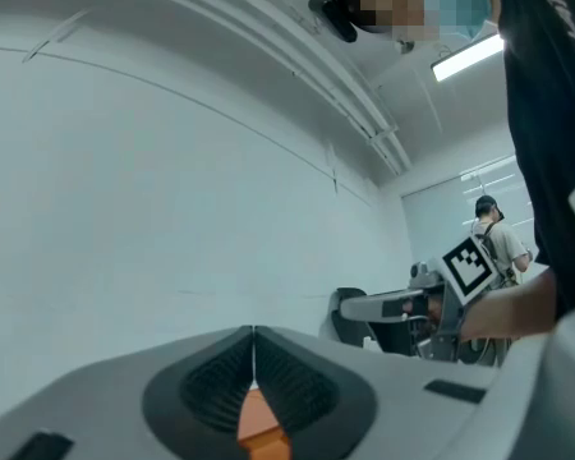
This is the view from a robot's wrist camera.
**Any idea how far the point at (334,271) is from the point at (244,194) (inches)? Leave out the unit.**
35.1

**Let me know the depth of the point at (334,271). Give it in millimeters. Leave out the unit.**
1461

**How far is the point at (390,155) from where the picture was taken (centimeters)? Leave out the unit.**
236.1

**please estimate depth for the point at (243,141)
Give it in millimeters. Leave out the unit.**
1143

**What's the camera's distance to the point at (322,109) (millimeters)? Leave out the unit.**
2275

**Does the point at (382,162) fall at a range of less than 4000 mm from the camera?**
Yes.

